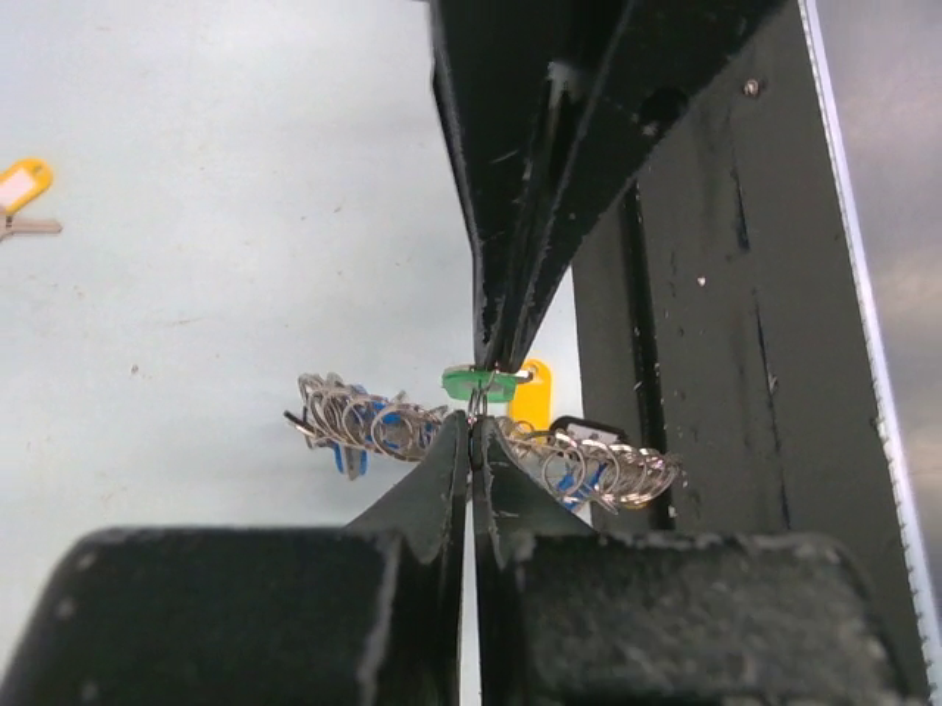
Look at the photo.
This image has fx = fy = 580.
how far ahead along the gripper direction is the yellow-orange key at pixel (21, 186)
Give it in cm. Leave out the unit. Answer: 21.7
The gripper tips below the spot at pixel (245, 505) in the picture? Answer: no
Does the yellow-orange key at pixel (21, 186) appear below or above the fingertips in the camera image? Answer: above
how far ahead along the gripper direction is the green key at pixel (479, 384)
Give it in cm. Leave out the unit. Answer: 1.0
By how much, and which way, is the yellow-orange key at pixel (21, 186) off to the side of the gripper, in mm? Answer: left by 271
